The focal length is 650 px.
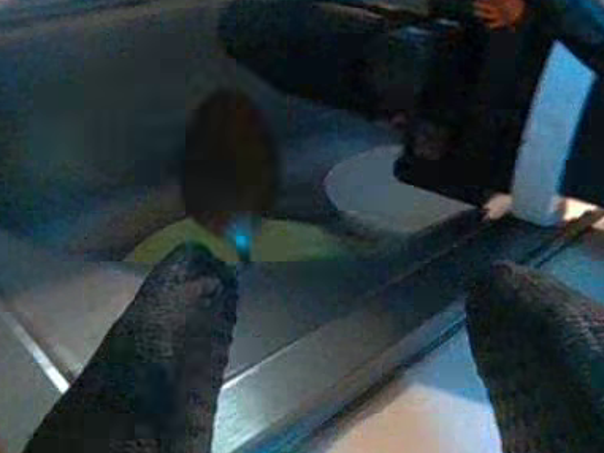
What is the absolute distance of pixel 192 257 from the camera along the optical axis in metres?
0.097

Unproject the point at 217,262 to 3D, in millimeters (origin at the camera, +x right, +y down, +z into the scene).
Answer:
(-14, 6, 102)

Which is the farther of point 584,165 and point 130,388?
point 584,165

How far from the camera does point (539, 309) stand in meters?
0.083

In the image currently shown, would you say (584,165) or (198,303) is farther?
(584,165)

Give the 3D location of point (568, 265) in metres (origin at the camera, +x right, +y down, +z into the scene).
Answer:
(0.079, 0.012, 0.191)

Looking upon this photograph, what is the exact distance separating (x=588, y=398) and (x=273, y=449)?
70mm

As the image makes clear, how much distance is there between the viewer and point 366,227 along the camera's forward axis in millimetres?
498

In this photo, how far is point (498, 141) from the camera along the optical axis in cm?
17.0

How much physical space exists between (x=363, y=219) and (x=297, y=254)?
6.1 cm

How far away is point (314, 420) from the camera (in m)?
0.130

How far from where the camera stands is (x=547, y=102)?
0.492 ft

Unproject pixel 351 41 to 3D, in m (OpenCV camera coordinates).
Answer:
(0.013, -0.050, 0.175)

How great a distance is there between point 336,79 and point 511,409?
0.392 feet

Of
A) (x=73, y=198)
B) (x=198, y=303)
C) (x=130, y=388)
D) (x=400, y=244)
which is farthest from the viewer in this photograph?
(x=73, y=198)

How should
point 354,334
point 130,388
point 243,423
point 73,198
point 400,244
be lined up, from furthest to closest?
point 73,198 > point 400,244 > point 354,334 > point 243,423 > point 130,388

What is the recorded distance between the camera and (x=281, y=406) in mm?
128

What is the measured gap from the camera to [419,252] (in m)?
0.176

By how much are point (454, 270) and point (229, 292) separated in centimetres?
8.7

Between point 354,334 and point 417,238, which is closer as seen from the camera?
point 354,334

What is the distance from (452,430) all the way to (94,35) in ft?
1.391

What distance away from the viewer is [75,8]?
470 mm

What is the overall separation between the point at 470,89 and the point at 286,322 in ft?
0.255
